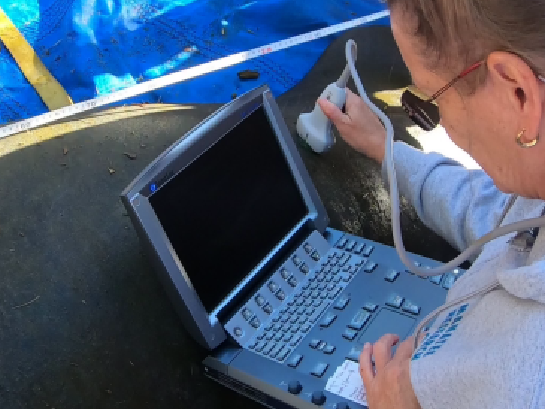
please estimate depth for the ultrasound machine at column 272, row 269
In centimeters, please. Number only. 103.1
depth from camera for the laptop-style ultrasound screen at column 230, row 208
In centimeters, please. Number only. 99.3
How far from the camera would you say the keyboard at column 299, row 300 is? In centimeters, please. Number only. 101.4
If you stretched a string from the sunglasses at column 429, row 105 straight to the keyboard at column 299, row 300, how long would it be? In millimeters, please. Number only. 265
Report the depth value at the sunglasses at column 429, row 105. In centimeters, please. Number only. 88.3
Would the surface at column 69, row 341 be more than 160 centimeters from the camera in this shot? No.
